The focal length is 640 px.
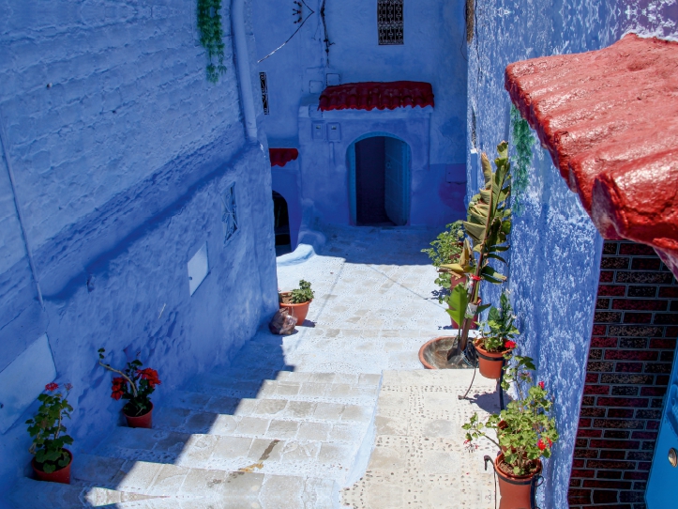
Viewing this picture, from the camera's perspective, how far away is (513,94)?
3330mm

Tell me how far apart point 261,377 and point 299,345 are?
166 centimetres

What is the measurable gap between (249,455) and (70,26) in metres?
3.65

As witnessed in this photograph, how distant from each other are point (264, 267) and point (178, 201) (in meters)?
3.27

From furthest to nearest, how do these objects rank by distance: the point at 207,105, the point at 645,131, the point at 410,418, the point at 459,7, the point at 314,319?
the point at 459,7, the point at 314,319, the point at 207,105, the point at 410,418, the point at 645,131

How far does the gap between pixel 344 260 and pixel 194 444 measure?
8.46 metres

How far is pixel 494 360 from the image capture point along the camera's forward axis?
5.94 metres

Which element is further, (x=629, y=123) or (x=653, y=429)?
(x=653, y=429)

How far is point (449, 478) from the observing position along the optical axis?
16.0 ft

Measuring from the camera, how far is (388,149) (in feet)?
51.5

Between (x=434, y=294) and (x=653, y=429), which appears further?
(x=434, y=294)

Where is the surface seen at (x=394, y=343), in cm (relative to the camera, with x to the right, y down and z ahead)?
(81, 130, 935)

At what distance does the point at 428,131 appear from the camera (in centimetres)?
1417

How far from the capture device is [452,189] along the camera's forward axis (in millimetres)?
14571

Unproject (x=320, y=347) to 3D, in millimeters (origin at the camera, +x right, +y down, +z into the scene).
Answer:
(-278, 1373, 9482)

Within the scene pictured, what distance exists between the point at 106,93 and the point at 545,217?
3.73 m

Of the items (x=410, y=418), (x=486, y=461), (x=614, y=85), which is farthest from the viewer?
(x=410, y=418)

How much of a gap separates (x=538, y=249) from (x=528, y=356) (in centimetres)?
103

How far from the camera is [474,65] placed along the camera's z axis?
10.5 metres

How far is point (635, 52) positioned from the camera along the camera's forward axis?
2816mm

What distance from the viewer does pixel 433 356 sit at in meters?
7.88

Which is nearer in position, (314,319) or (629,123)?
(629,123)

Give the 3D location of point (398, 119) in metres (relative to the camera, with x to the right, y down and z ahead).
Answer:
(1.31, -2.97, 14.08)
